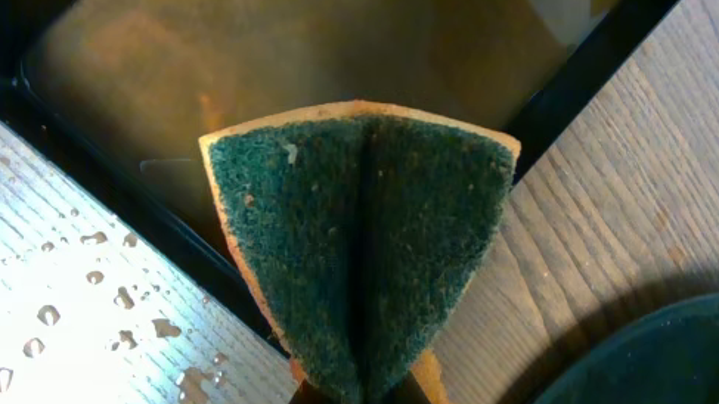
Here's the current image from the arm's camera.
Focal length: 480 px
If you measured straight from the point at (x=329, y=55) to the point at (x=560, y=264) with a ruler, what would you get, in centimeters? My estimate is 16.8 cm.
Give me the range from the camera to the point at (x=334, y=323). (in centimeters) Approximately 7.3 cm.
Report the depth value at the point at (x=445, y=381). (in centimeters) Approximately 25.4 cm.
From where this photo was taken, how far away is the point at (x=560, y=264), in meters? 0.266 m from the camera.
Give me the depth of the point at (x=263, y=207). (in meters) Roughly 0.072 m from the viewpoint.
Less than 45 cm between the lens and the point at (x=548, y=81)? yes
